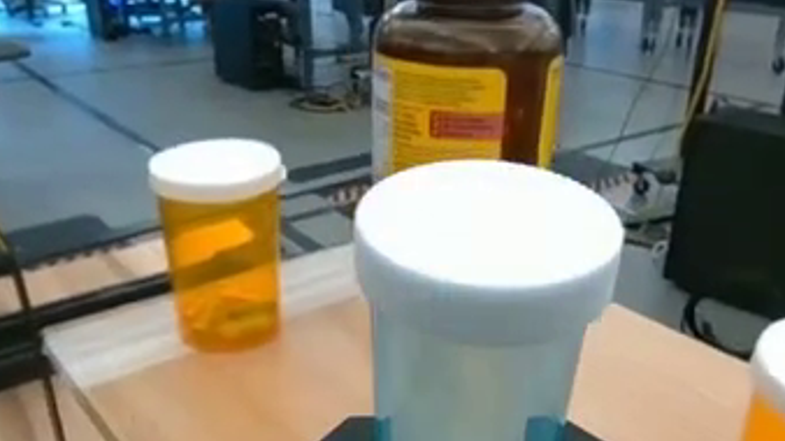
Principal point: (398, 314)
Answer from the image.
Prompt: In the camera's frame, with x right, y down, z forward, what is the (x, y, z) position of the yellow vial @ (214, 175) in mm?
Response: -60, -46, 249

